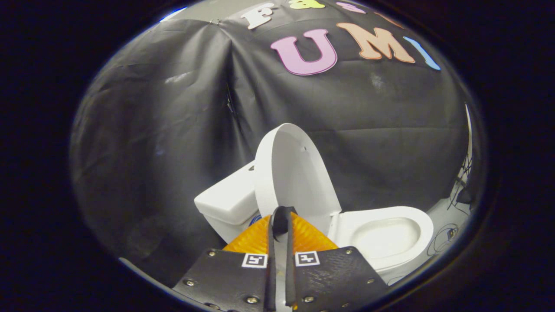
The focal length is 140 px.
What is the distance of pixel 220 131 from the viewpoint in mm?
538

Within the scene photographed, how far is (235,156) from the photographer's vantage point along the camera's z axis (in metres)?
0.63

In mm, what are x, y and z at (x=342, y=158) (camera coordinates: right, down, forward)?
(274, -15, 598)

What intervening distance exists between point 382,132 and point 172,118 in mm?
800

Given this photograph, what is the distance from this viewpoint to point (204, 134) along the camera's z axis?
46.0 centimetres

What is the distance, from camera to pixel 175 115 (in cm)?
36.8

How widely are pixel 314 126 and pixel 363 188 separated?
413mm

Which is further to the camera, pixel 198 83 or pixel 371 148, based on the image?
pixel 371 148

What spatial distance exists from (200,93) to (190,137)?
0.678ft

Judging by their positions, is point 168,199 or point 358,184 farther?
point 358,184

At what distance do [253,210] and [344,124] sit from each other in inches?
20.74

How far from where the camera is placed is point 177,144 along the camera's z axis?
384 millimetres

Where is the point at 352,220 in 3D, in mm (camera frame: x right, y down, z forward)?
(217, 207, 364)

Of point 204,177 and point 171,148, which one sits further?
point 204,177

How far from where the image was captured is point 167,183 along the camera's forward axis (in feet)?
1.16

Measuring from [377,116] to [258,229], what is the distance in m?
0.60

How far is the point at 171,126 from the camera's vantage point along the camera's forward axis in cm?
36.2

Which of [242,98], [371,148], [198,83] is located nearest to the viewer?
[198,83]

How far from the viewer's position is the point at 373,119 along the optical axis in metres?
0.47

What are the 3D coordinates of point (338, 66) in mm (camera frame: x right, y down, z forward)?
(241, -462, 428)

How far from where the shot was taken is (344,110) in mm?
511

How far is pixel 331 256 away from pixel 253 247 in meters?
0.05

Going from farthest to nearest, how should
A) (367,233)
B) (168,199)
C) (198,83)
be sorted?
(198,83) > (168,199) > (367,233)
